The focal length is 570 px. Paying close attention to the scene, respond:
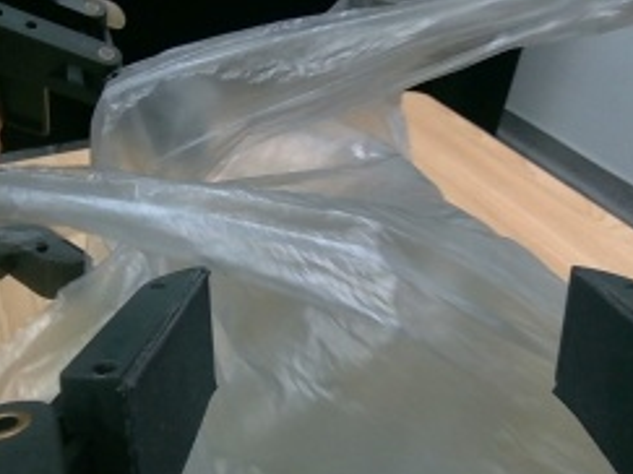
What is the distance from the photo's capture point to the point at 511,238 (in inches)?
17.95

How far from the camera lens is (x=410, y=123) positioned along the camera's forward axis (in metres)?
0.62

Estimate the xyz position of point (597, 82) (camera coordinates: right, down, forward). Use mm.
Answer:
(787, -432, 1567)

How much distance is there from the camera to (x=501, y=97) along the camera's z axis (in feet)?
5.23

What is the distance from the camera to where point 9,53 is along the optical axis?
193mm

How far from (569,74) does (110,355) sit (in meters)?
1.81

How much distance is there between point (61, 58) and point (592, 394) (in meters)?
0.19

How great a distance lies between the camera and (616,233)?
47.5cm

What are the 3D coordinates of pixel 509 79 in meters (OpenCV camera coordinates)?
(0.532, -0.433, 1.559)

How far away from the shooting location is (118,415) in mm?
65

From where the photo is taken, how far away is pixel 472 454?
0.852ft

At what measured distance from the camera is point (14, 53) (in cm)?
19.3

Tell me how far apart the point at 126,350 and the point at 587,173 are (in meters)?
1.81

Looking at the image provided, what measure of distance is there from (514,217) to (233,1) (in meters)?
0.80

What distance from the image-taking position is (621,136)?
1.55m

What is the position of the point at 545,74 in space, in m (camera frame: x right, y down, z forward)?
(0.696, -0.492, 1.709)
